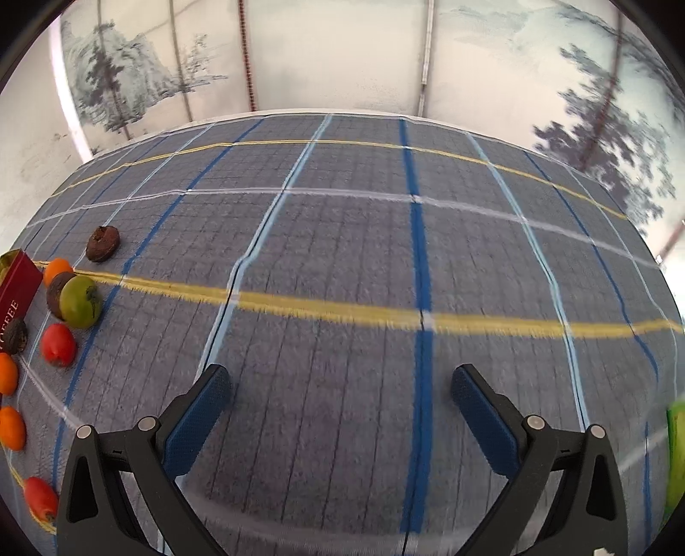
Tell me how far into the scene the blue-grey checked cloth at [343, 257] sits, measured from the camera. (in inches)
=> 6.2
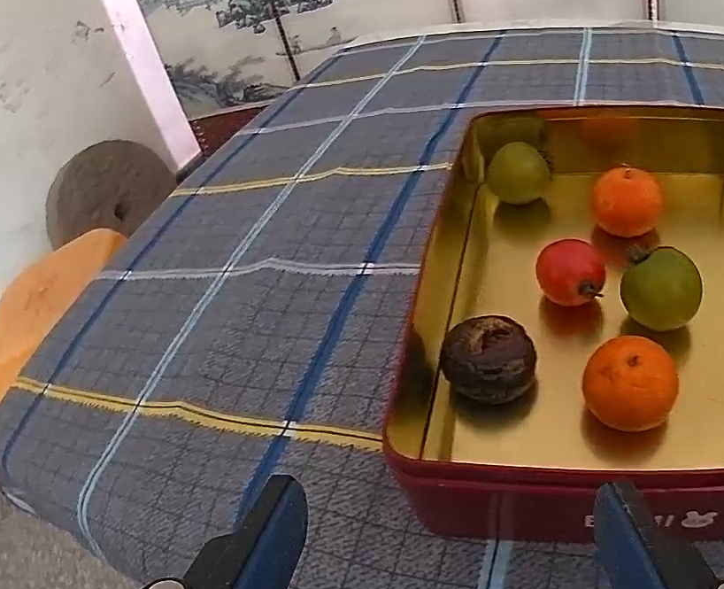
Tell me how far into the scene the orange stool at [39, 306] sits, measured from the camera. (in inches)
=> 30.8
